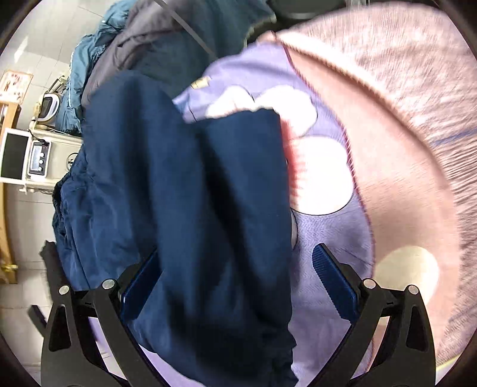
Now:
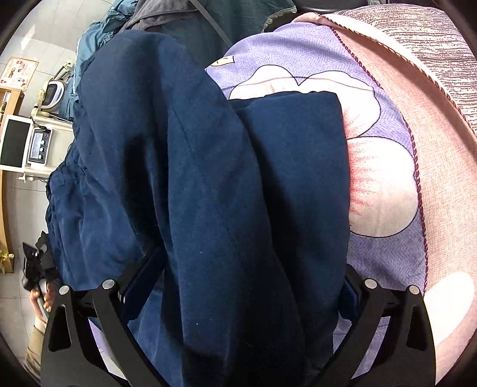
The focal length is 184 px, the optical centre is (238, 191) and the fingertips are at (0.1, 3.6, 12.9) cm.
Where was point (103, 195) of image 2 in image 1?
[109, 197]
